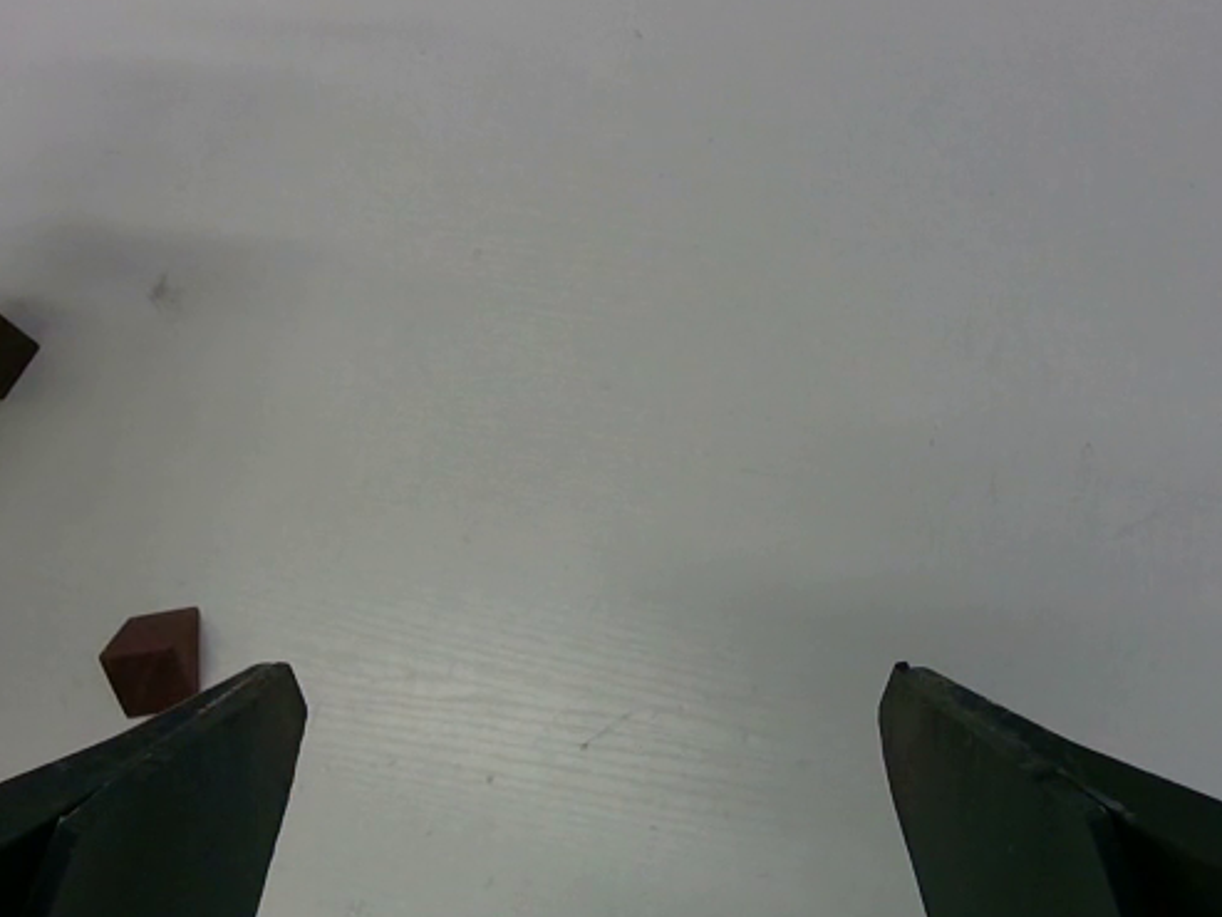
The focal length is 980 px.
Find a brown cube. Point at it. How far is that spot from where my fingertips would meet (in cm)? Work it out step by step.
Where the fingertips would meet: pixel (583, 688), depth ≈ 14.9 cm
Brown cube: pixel (154, 653), depth ≈ 35.3 cm
Ahead = object depth − fingertip depth = 35.3 − 14.9 = 20.4 cm
Right of the fingertips ≈ -15.6 cm
Down from the fingertips ≈ 1.6 cm
Distance = √(ahead² + right² + down²) = √(20.4² + (-15.6)² + 1.6²) = 25.7 cm
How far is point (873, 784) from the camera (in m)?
0.330
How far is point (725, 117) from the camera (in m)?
0.421
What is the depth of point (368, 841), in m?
0.343
